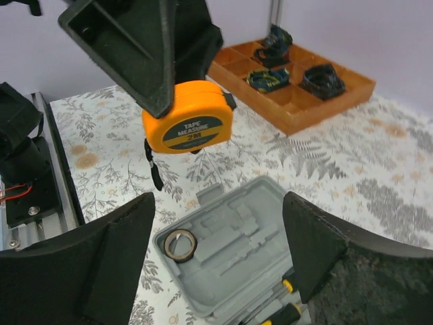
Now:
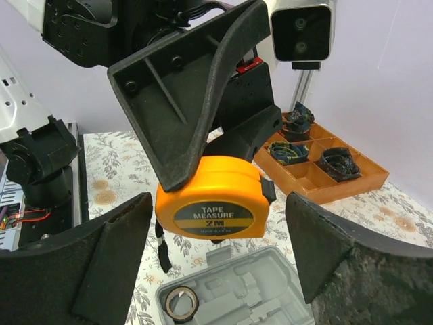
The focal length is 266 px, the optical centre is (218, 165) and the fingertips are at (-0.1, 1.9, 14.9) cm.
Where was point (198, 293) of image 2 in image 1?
[195, 232]
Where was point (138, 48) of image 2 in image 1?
out of view
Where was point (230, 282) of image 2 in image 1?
[225, 217]
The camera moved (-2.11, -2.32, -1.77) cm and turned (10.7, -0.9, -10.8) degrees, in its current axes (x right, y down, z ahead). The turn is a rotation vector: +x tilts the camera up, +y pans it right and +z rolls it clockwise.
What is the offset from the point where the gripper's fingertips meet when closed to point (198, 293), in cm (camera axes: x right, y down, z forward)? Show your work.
In image 1: (195, 232)
Lens distortion: small
Without the rotation = (195, 232) rotated by (-10.7, 0.9, 10.8) degrees = (180, 282)
Disparity in x = 180 − 198 = -18 px
Pixels from centre = 180 − 218 = -38 px
Depth = (focal length × move right − pixels from centre × move ahead) ÷ disparity = (266 × (-2.11) − (-38) × (-1.77)) ÷ (-18) = (-561.26 − 67.26) ÷ (-18) = -628.52 ÷ (-18) = 34.9 cm
Right of the camera = (x − centre x) × depth ÷ focal length = (198 − 218) × 34.9 ÷ 266 = -2.6 cm
Down from the camera = (y − centre y) × depth ÷ focal length = (293 − 165) × 34.9 ÷ 266 = 16.8 cm
From the fingertips = (right, down, depth) − fingertips = (-2.6, 16.8, 34.9) − (-0.1, 1.9, 14.9) = (-2.5, 14.9, 20.0) cm
Between the fingers? no
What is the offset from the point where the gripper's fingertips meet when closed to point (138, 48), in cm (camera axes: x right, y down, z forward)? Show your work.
In image 1: out of view, so can't triangulate
Estimated depth ≈ 24.2 cm
Right of the camera ≈ -7.4 cm
Down from the camera ≈ -10.8 cm
From the fingertips = (right, down, depth) − fingertips = (-7.4, -10.8, 24.2) − (-0.1, 1.9, 14.9) = (-7.3, -12.7, 9.3) cm
Between the fingers? no
